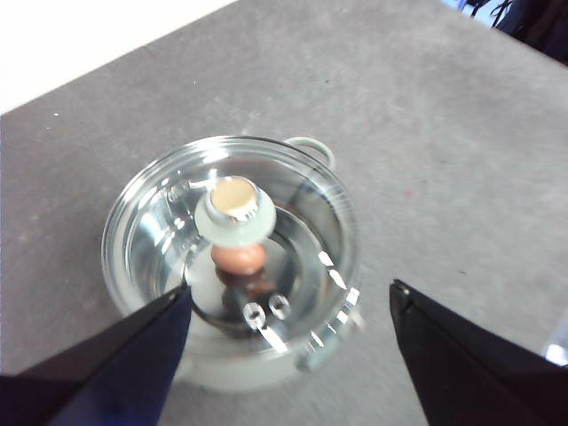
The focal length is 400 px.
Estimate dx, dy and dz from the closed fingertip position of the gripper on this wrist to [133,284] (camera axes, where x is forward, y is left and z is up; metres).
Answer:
(0.227, 0.139, -0.036)

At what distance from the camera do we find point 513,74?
2.443 feet

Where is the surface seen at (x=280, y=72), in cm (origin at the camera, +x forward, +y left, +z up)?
(71.8, 1.9, 25.1)

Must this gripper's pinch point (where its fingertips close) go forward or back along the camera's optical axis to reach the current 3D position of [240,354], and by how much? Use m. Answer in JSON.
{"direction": "forward", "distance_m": 0.192}

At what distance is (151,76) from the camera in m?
0.70

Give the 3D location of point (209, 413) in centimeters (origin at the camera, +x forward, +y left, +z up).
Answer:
(42.5, 8.5, -21.0)

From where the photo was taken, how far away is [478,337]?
92 millimetres

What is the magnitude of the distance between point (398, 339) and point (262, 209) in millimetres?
236

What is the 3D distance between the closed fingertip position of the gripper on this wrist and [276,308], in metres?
0.32

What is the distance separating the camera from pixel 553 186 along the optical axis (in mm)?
608

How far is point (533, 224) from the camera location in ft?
1.87

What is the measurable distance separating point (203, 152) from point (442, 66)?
526mm

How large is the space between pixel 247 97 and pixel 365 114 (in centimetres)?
20.0

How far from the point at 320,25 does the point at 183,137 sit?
1.257 feet

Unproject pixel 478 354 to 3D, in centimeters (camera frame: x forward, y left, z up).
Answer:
(8.4, -3.9, -2.9)

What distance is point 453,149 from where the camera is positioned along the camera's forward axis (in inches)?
25.15

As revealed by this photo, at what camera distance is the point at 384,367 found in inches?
18.02

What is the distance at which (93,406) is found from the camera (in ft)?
0.26

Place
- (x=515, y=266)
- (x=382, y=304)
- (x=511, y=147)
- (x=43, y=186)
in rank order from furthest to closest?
(x=511, y=147) > (x=43, y=186) > (x=515, y=266) > (x=382, y=304)

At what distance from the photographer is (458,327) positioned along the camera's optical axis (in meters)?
0.10

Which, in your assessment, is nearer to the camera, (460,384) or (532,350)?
(460,384)

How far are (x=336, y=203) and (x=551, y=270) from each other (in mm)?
327

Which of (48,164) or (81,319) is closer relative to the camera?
(81,319)

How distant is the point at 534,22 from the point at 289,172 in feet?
4.29

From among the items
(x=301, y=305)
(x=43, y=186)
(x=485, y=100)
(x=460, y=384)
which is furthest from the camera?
(x=485, y=100)

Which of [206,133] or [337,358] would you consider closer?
[337,358]

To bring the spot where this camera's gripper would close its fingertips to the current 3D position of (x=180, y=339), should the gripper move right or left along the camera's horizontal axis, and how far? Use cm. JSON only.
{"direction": "left", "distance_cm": 3.2}
